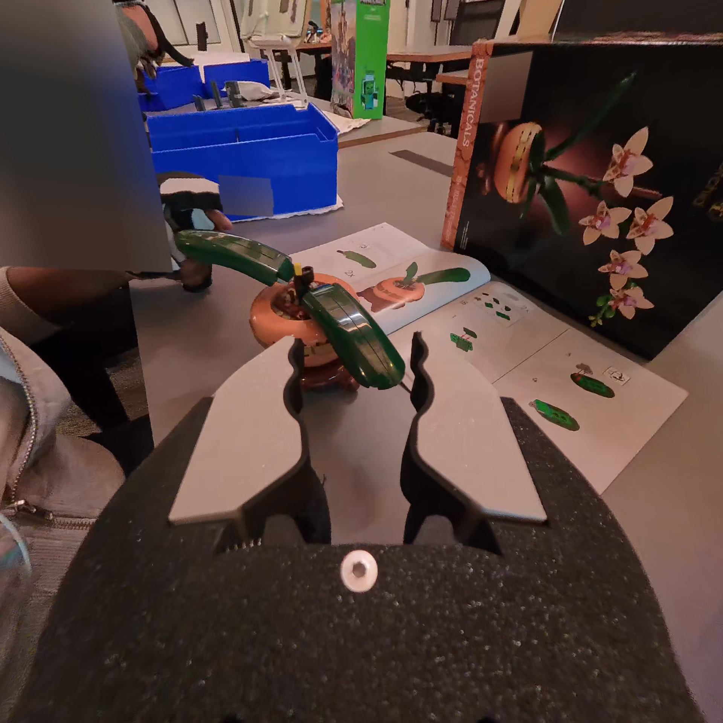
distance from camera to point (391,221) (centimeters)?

46.3 centimeters.

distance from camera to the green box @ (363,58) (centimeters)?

78.5 centimeters.

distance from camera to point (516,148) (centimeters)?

27.7 centimeters.

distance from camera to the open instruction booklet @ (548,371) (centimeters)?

25.9 centimeters.

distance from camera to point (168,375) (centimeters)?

27.3 centimeters.

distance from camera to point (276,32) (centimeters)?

90.5 centimeters.

